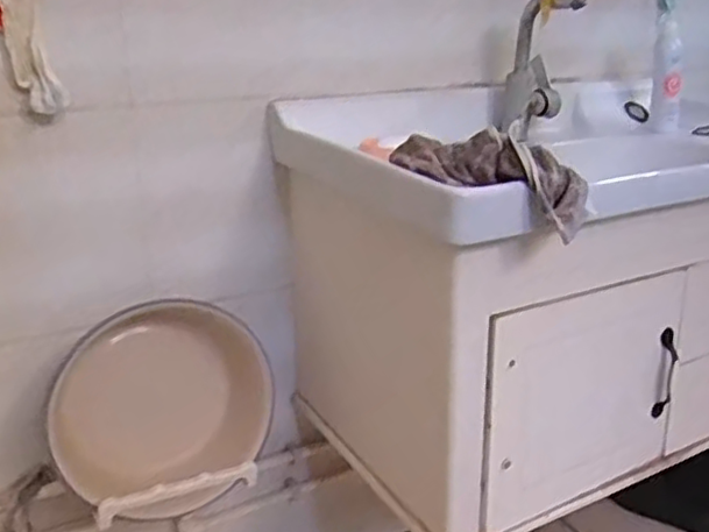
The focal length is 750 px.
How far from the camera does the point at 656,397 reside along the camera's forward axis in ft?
3.340

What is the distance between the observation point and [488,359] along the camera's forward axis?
0.836m

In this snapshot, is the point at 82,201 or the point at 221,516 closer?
the point at 82,201

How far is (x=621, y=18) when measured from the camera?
4.243 feet

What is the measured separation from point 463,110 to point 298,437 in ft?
2.043

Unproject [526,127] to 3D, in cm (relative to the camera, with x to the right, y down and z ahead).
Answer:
(28.7, -23.1, 121.9)

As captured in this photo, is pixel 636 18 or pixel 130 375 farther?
pixel 636 18

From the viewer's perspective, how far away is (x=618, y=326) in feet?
3.097

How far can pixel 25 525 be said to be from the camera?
109.6cm

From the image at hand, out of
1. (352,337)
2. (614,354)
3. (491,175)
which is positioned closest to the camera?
(491,175)

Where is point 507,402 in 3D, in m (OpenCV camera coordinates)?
(0.181, 0.161, 0.876)

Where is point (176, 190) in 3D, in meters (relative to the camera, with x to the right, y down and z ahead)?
(-0.253, -0.109, 1.094)

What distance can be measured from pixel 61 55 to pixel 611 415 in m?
0.863

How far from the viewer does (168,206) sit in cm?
109.9

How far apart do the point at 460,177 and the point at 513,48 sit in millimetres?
497

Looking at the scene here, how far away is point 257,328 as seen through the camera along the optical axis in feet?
4.005

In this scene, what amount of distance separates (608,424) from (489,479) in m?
0.202

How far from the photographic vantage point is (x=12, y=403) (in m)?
1.080

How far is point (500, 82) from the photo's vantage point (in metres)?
1.244

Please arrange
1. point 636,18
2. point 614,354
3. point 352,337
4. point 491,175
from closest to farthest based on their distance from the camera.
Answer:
point 491,175
point 614,354
point 352,337
point 636,18

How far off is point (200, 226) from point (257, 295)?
14.9 cm

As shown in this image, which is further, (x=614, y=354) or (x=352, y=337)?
(x=352, y=337)

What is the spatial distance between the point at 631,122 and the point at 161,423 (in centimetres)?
98.4
